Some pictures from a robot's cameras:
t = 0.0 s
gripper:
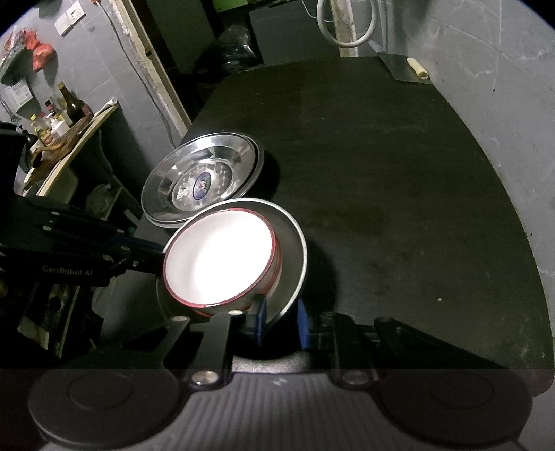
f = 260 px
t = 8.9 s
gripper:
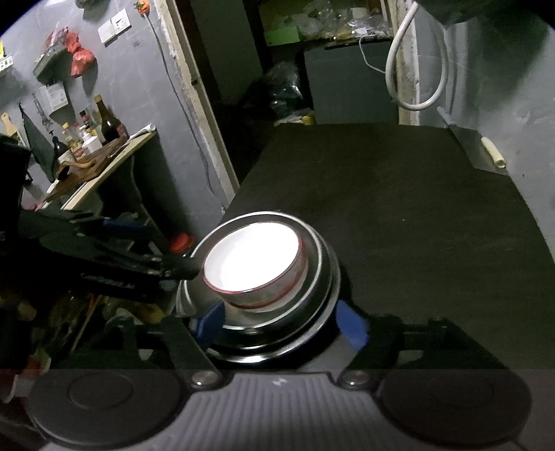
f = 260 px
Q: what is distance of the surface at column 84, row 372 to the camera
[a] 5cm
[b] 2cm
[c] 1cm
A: a
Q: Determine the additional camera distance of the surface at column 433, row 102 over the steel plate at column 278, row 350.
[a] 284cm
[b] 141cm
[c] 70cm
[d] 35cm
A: d
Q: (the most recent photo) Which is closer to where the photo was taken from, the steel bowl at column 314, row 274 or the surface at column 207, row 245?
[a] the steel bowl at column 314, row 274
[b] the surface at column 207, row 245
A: a
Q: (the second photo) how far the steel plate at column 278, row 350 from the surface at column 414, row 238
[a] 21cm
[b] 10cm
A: a
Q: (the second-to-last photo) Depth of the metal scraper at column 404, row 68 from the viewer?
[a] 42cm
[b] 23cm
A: a
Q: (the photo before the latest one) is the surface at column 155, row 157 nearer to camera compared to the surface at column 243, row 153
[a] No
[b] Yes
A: a
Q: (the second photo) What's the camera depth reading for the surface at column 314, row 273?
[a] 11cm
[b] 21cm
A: b
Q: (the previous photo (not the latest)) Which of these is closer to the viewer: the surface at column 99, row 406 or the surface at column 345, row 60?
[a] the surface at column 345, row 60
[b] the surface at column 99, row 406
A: b
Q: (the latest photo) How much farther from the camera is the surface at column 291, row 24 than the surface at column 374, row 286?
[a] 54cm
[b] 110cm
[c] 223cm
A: b
